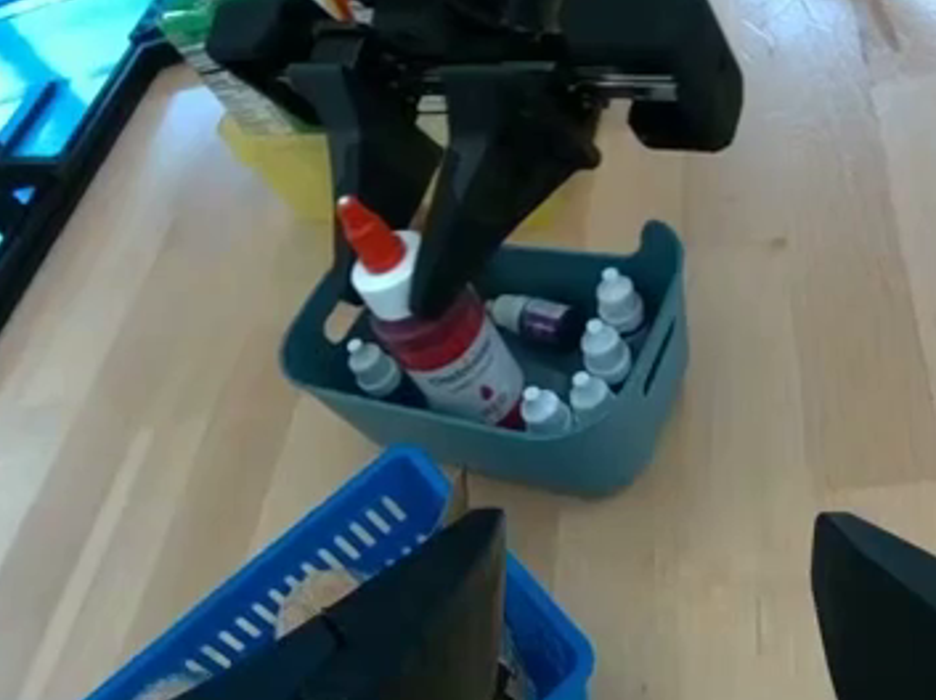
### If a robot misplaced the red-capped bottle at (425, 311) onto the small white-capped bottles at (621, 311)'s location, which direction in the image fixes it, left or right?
left

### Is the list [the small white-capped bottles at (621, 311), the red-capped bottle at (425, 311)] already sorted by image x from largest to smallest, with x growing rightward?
yes

